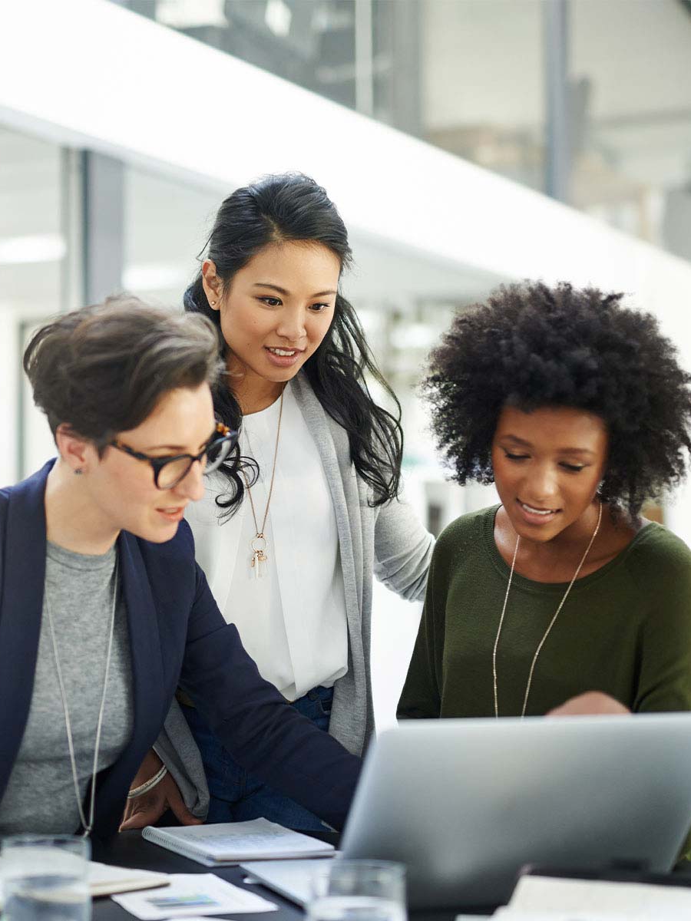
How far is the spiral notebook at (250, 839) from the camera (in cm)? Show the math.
Edges: (143, 830), (335, 851)
Real size ≈ 24.5 cm
Size in pixels = √((335 - 143)² + (851 - 830)²) = 193 px
Focal length ≈ 1200 px
Depth = focal length × real size / size in pixels = 1200 × 24.5 / 193 = 152.3 cm
